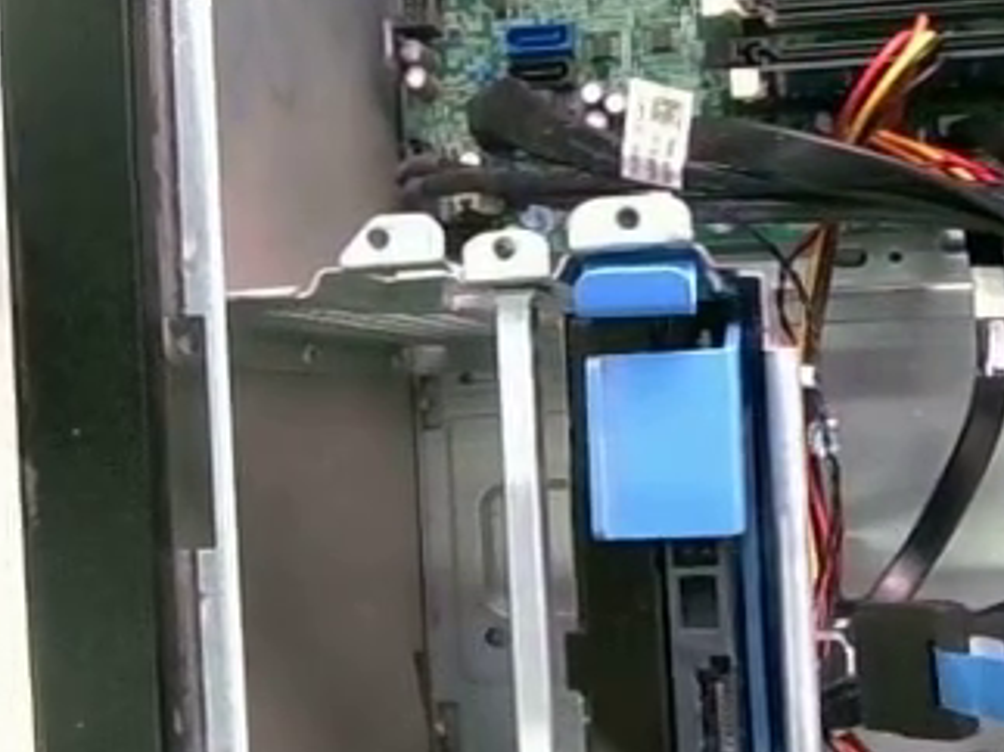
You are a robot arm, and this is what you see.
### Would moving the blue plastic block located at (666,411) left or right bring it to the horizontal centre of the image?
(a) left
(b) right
a

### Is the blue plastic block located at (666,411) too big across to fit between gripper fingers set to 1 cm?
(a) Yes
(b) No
a

